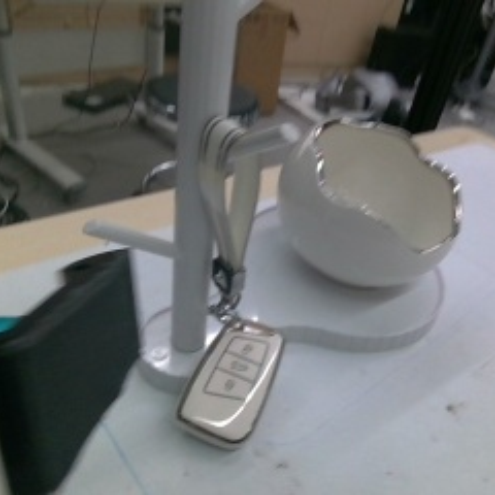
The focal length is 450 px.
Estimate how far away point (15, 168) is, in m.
1.573
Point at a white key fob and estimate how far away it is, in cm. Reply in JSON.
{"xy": [227, 388], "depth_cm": 23.3}
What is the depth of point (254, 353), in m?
0.253
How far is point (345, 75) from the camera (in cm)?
252.0
